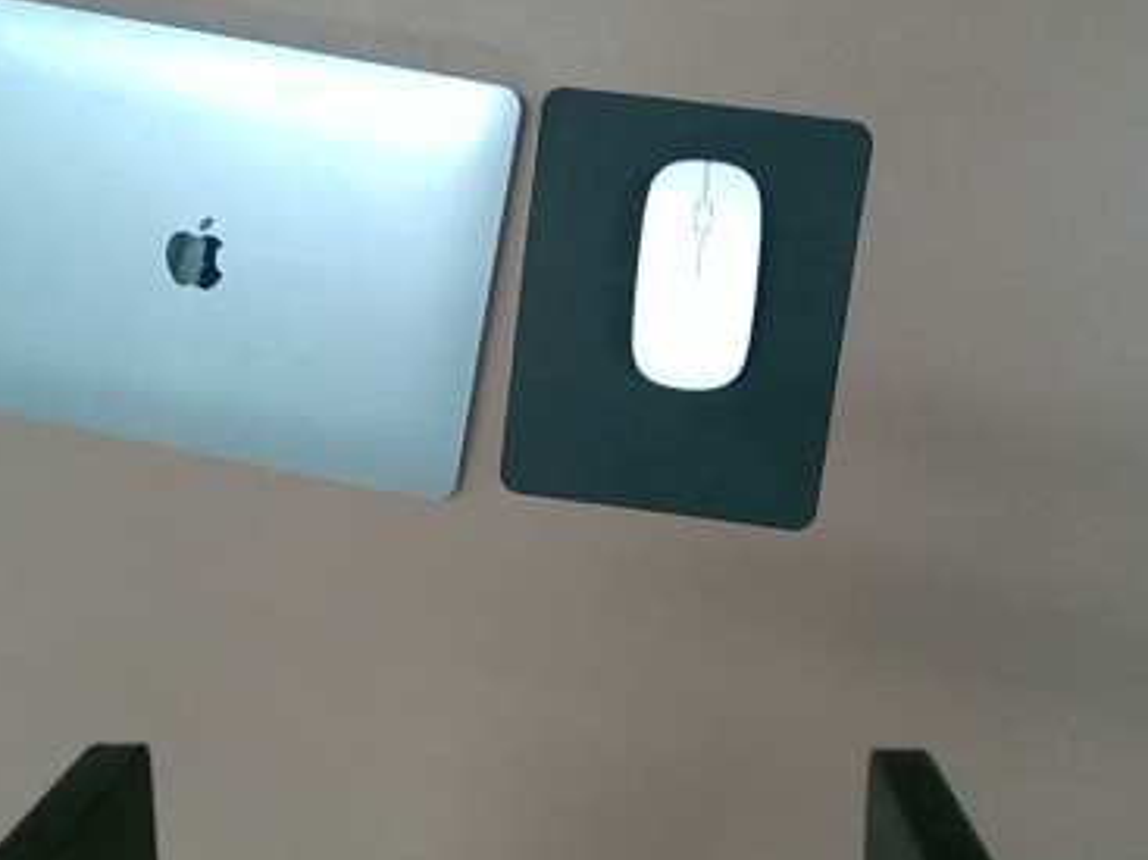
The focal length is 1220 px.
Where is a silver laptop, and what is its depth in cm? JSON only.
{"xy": [189, 239], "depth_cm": 61.5}
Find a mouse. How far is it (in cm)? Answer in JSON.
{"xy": [705, 201], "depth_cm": 58.7}
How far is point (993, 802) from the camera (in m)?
0.642
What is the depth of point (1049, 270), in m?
0.602
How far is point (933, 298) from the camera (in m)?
0.607
